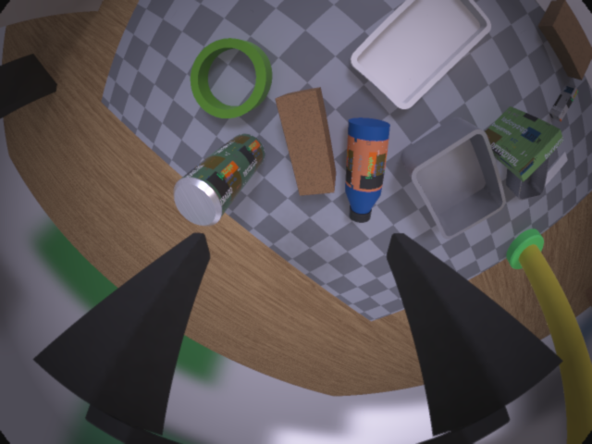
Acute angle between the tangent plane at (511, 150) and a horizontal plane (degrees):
90°
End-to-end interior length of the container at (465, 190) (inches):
4.3 inches
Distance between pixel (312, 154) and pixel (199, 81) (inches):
6.6 inches
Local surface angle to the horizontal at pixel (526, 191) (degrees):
90°
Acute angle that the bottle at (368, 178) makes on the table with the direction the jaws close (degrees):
87°
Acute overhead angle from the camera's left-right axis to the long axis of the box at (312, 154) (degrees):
77°
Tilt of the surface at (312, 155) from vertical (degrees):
90°
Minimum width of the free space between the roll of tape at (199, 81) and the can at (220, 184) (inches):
1.0 inches
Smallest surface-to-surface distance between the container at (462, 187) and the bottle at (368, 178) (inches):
0.9 inches
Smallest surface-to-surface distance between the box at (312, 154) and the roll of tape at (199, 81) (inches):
0.8 inches
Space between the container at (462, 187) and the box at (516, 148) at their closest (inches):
0.2 inches
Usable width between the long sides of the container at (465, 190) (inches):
3.6 inches
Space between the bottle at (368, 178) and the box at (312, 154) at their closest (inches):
0.5 inches
